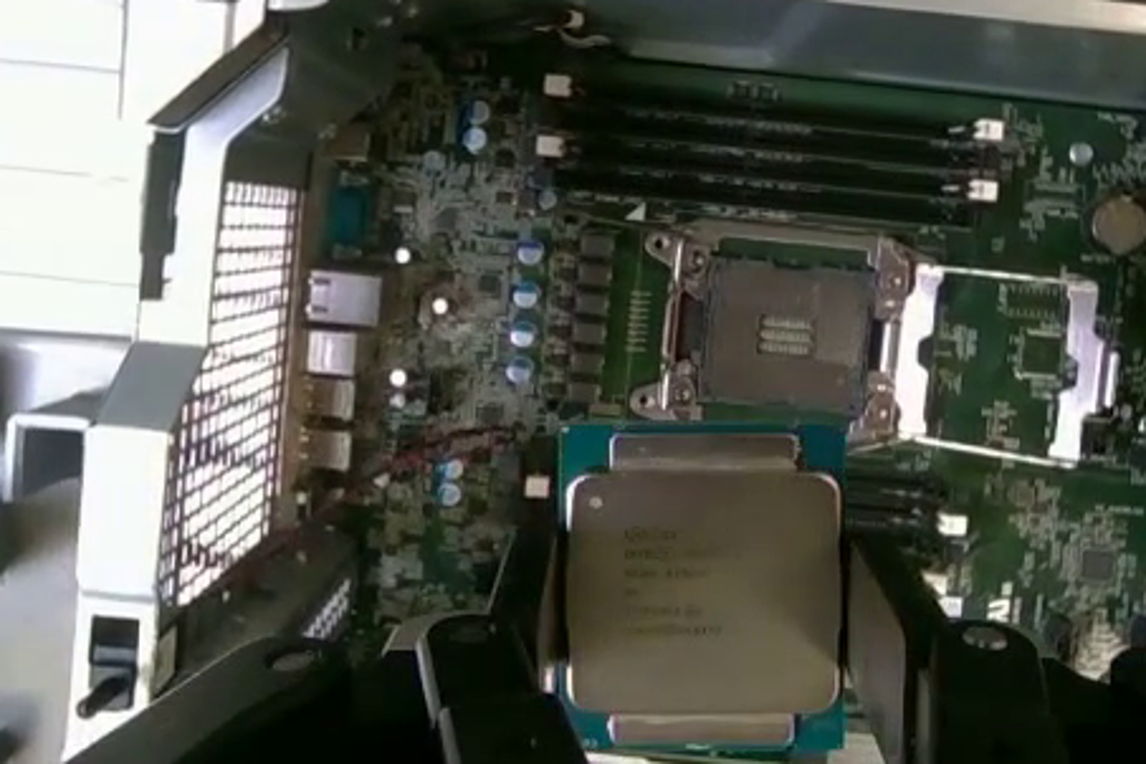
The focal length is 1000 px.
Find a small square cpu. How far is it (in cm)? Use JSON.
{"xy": [702, 573], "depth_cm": 15.6}
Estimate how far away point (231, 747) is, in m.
0.09
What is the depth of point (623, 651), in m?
0.16
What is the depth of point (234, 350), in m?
0.27
